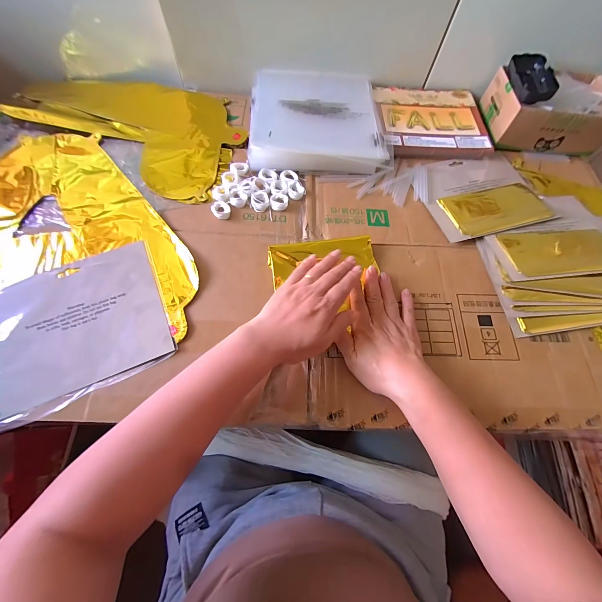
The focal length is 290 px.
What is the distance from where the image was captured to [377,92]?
53.8 cm

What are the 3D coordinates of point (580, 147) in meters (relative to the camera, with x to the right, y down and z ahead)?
(0.490, -0.270, 0.502)

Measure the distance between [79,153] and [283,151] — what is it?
1.091 ft

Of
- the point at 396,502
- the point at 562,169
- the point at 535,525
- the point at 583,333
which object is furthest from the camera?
the point at 562,169

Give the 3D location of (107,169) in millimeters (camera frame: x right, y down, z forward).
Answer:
(-305, -207, 451)

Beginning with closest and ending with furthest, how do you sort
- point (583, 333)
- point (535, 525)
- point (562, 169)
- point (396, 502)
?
point (535, 525) < point (583, 333) < point (396, 502) < point (562, 169)

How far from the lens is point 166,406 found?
24.4 cm

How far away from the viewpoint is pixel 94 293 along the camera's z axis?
0.369 m

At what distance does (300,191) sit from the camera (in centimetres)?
44.9

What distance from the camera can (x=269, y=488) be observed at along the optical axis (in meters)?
0.415

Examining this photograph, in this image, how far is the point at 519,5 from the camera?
0.559 meters

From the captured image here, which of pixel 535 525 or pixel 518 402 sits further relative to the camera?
pixel 518 402

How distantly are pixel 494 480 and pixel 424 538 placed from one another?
26.9 centimetres

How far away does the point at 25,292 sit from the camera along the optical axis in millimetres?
362

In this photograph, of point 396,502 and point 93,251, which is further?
point 396,502

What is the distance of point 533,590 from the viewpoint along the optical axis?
9.01 inches

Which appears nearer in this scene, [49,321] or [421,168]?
[49,321]

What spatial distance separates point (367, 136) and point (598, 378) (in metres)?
0.470

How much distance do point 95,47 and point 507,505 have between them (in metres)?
0.995

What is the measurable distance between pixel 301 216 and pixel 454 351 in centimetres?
28.2

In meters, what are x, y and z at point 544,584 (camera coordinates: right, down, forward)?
(0.190, 0.221, 0.223)

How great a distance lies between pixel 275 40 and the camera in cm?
60.1

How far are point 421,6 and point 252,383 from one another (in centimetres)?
75.3
